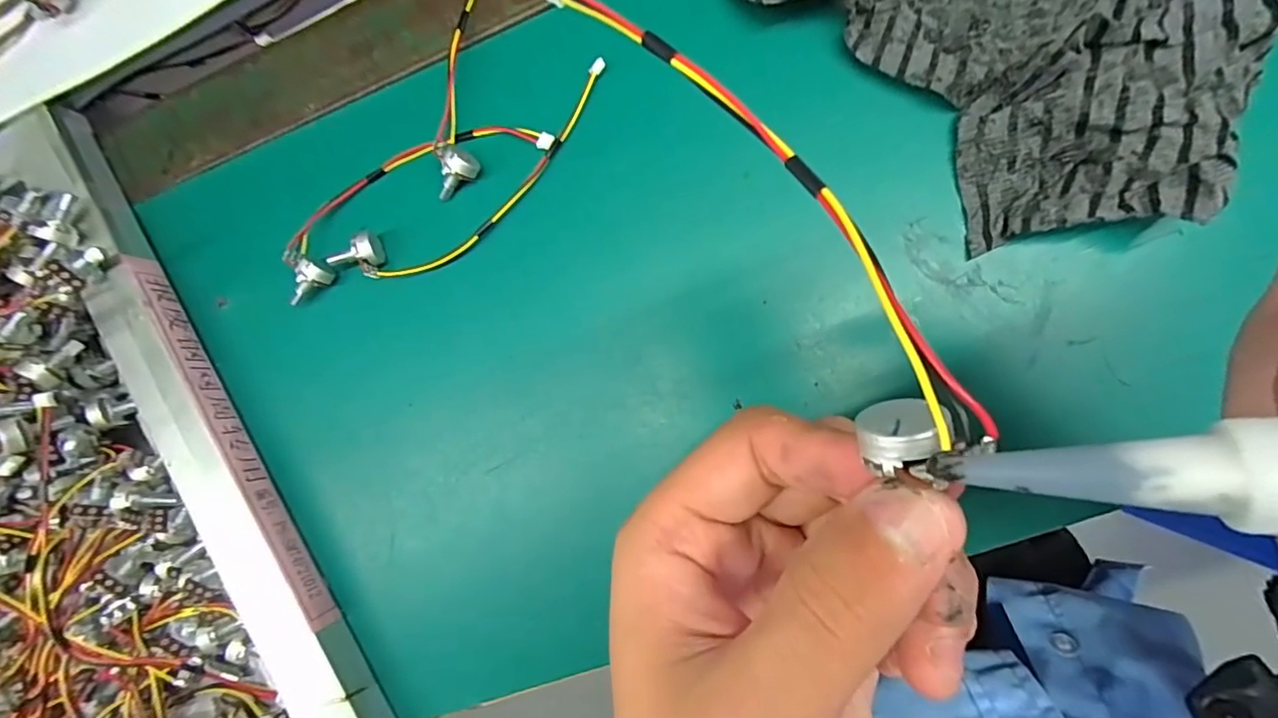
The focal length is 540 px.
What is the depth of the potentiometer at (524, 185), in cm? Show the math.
Endpoints: (363, 276), (606, 66)
Physical span ≈ 15.1 cm
Span in the image = √((606 - 363)² + (276 - 66)²) = 321 px
Distance from the camera = focal length · physical span / span in the image = 540 · 15.1 / 321 = 25.4 cm
